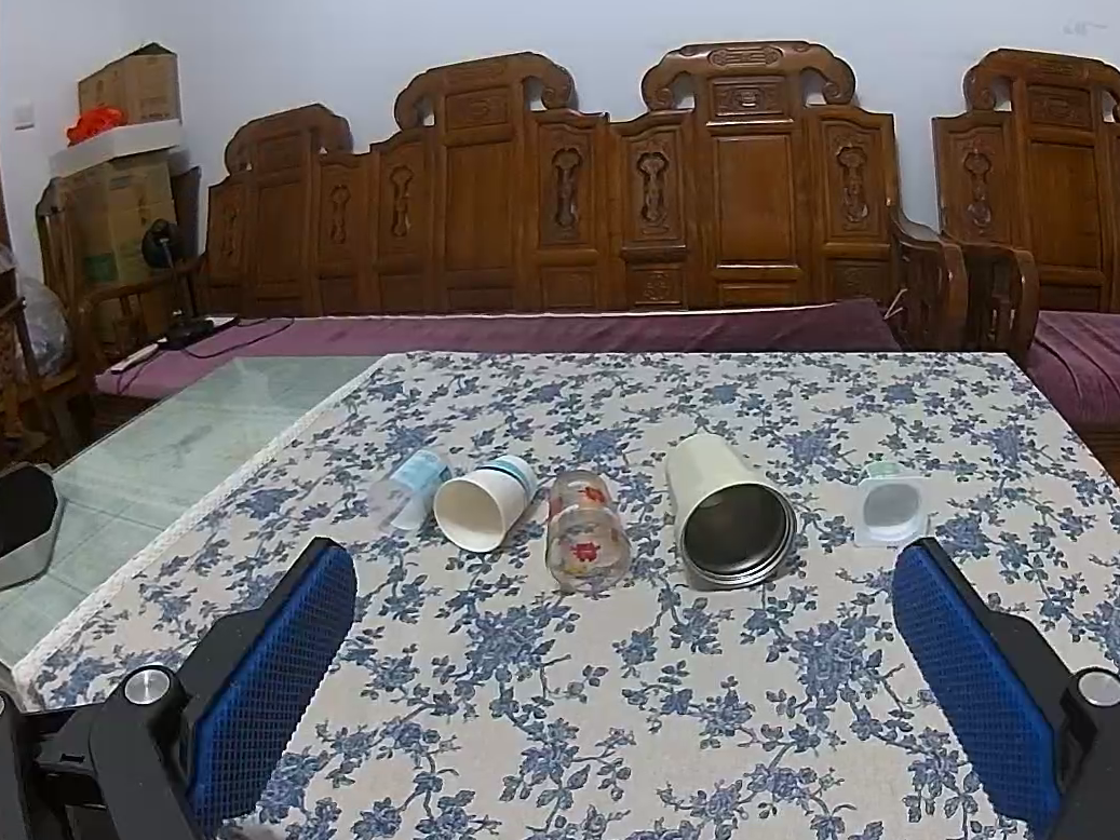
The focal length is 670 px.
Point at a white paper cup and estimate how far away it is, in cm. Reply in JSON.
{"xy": [480, 503], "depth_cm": 54.5}
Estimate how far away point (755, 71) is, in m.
1.486
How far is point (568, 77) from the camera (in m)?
1.596
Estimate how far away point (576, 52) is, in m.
1.583
